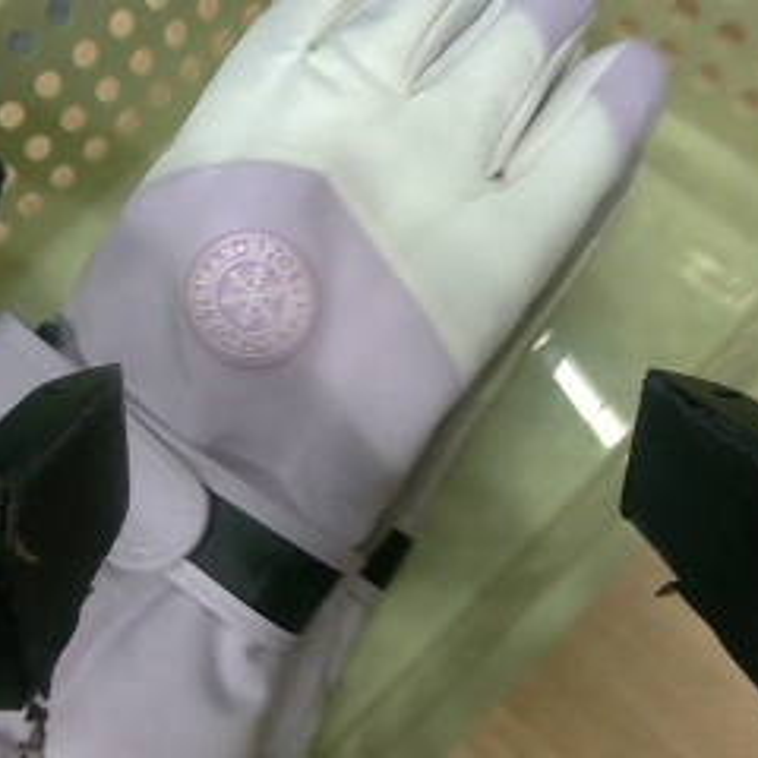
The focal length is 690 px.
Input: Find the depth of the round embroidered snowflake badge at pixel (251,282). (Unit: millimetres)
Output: ~154 mm
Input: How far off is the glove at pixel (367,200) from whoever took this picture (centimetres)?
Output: ~16.0 cm
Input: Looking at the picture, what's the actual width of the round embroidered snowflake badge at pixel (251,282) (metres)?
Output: ~0.028 m
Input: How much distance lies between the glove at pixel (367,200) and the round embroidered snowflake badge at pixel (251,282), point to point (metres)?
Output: ~0.034 m
